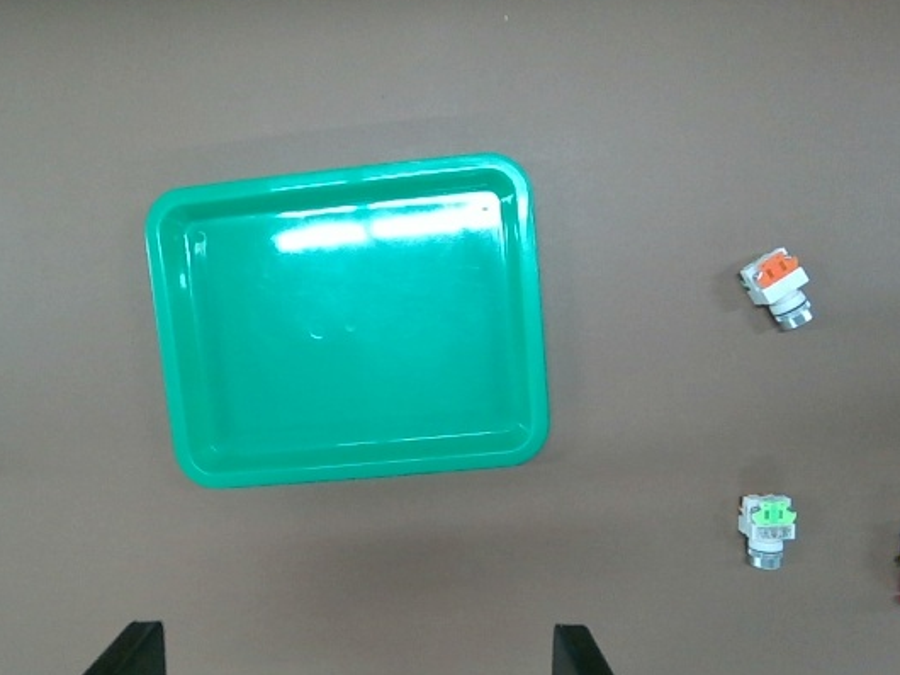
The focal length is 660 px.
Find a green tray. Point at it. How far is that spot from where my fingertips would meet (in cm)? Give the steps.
Where the fingertips would meet: pixel (361, 639), depth ≈ 16.4 cm
Green tray: pixel (345, 323), depth ≈ 59.7 cm
Ahead = object depth - fingertip depth = 59.7 - 16.4 = 43.3 cm
Right of the fingertips ≈ -4.1 cm
Down from the fingertips ≈ -12.2 cm
Distance = √(ahead² + right² + down²) = √(43.3² + (-4.1)² + (-12.2)²) = 45.2 cm
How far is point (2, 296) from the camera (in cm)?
61.7
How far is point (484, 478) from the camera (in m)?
0.608
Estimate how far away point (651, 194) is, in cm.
56.6
